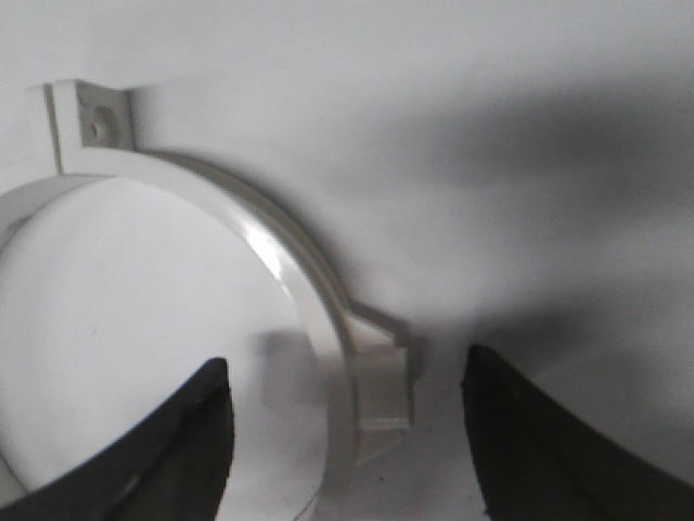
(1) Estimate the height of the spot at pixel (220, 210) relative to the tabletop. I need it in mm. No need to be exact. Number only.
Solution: 21
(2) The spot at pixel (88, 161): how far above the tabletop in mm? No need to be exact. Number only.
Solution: 18
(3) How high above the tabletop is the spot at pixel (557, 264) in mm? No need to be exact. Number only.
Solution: 0
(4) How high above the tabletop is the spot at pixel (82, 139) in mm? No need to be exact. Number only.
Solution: 20
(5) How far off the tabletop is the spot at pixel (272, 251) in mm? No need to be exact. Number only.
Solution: 22
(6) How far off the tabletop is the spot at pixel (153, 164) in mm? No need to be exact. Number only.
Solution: 20
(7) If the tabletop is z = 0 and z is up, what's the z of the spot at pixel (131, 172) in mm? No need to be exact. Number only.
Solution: 19
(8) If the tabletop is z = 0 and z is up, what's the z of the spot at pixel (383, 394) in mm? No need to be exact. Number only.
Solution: 16
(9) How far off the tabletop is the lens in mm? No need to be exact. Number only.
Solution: 128
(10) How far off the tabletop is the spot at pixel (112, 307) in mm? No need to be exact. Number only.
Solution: 0
